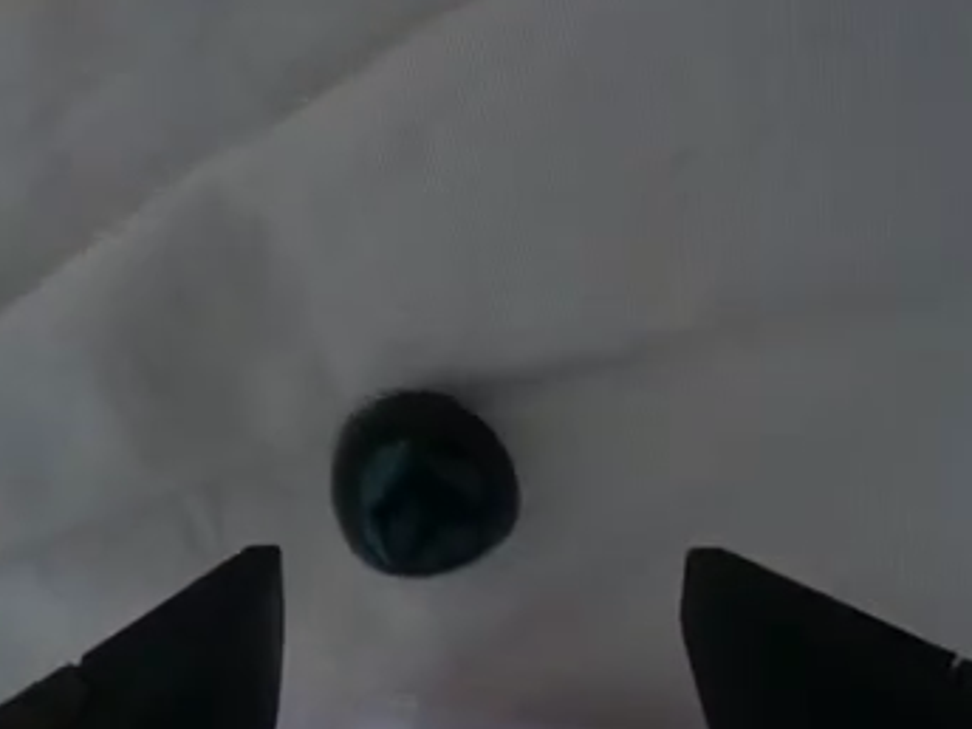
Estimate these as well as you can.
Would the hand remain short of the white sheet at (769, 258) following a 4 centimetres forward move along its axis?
Nope

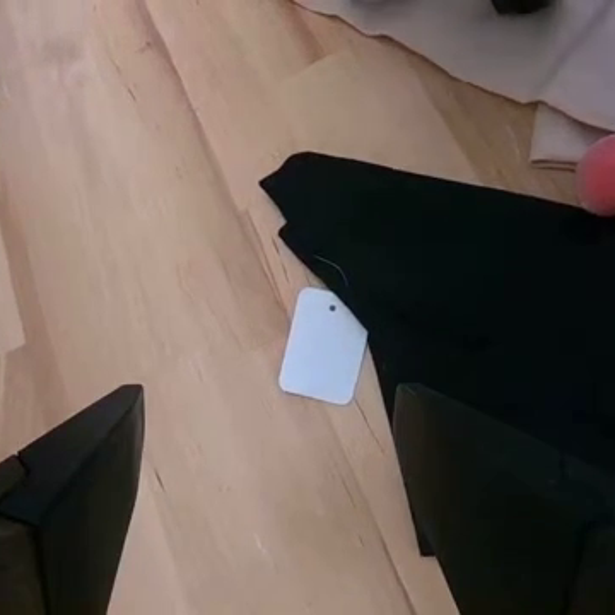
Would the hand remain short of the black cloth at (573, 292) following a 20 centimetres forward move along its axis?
Nope

